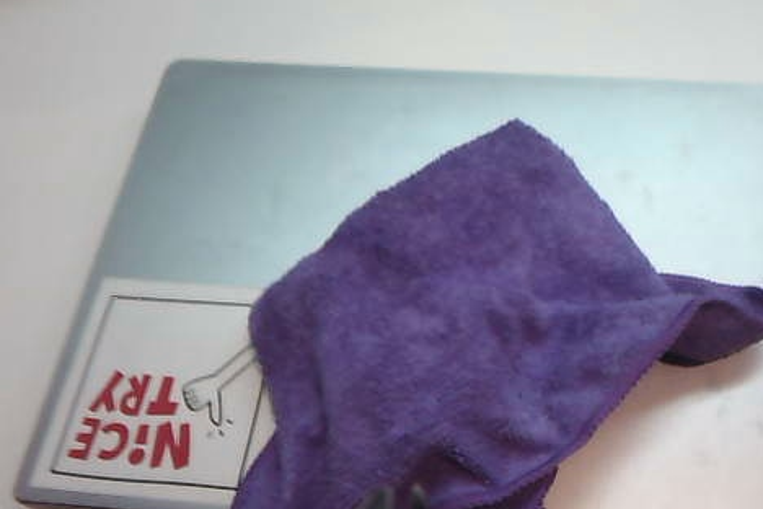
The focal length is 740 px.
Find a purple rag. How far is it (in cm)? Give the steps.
Position in the image: (473, 320)
Endpoints: (331, 234), (553, 473)
Span in pixels = √((553 - 331)² + (473 - 234)²) = 326 px
True span ≈ 12.5 cm
Distance from the camera = focal length · true span / span in pixels = 740 · 12.5 / 326 = 28.4 cm
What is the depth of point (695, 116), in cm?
37.8
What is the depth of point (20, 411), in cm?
32.8
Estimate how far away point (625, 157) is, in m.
0.365
